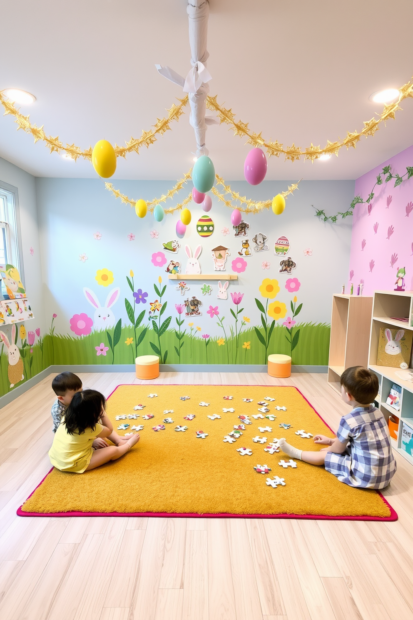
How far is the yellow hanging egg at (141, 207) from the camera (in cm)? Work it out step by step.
Opposite edges: (141, 199), (141, 218)
Physical size: about 16.2 cm
Apparent size = 218 - 199 = 19 px
Focal length: about 330 px
Distance from the camera = focal length * physical size / apparent size = 330 * 16.2 / 19 = 281.4 cm
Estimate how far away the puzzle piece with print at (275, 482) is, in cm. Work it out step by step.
Opposite edges: (265, 483), (284, 479)
Physical size: about 12.2 cm
Apparent size = sqrt((284 - 265)^2 + (483 - 479)^2) = 19 px
Distance from the camera = focal length * physical size / apparent size = 330 * 12.2 / 19 = 211.9 cm
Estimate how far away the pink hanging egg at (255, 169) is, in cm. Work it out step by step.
Opposite edges: (255, 148), (255, 185)
Physical size: about 17.9 cm
Apparent size = 185 - 148 = 37 px
Distance from the camera = focal length * physical size / apparent size = 330 * 17.9 / 37 = 159.6 cm
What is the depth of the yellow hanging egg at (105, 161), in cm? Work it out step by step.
Opposite edges: (103, 139), (103, 177)
Physical size: about 17.0 cm
Apparent size = 177 - 139 = 38 px
Distance from the camera = focal length * physical size / apparent size = 330 * 17.0 / 38 = 147.6 cm
